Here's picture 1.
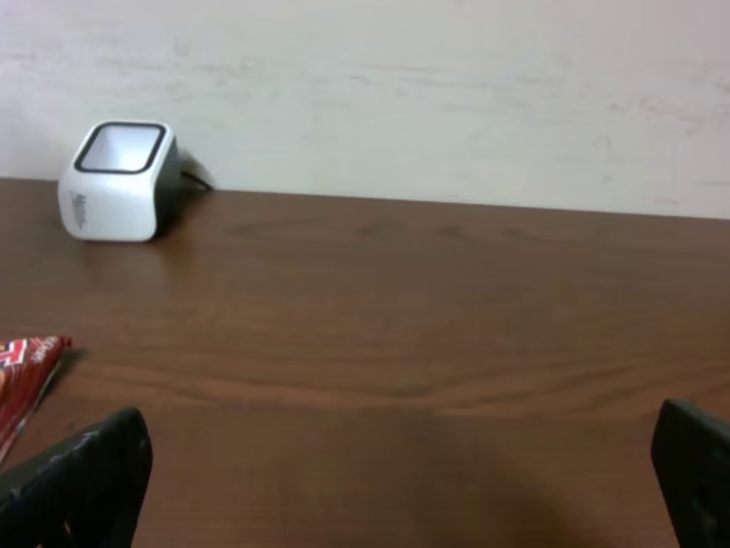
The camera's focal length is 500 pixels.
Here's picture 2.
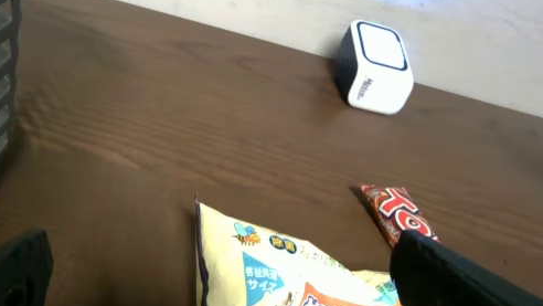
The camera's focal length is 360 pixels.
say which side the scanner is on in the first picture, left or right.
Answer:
Left.
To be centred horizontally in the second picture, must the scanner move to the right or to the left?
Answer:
Left.
